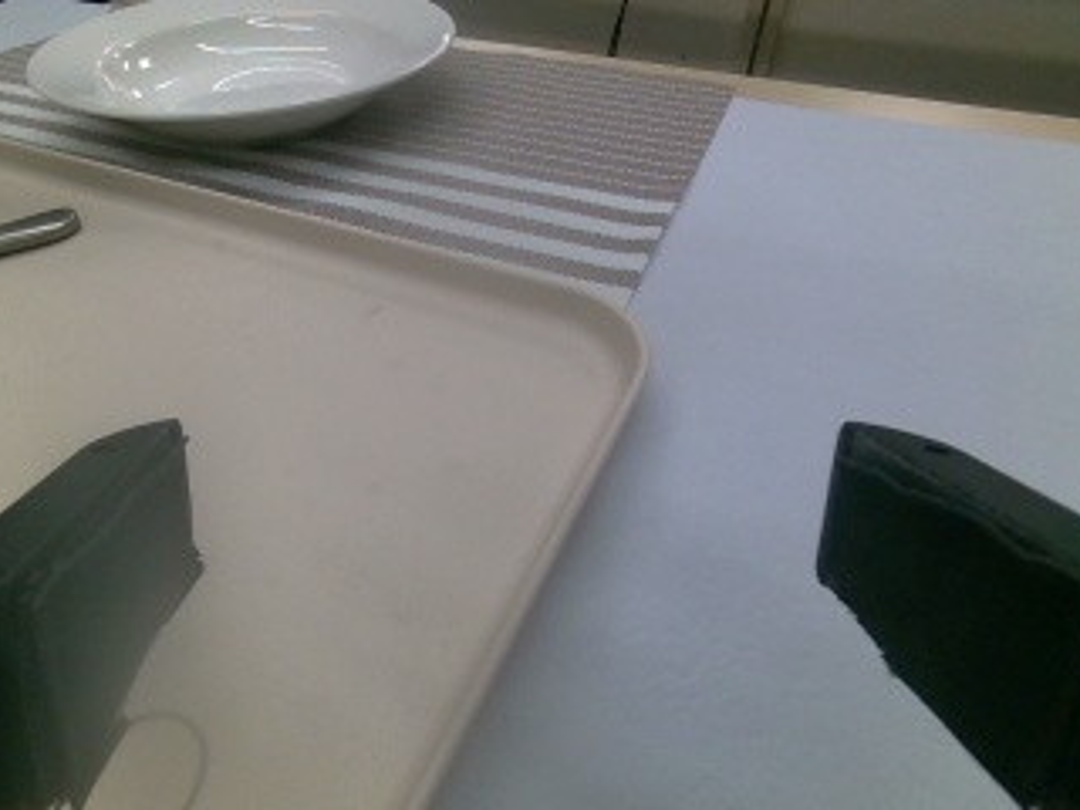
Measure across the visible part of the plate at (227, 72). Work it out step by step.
Real size ≈ 18.6 cm
Opposite edges: (28, 70), (420, 70)
Apparent size = 420 − 28 = 392 px
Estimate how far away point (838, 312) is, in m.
0.239
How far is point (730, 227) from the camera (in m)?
0.279
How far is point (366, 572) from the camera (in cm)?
16.8
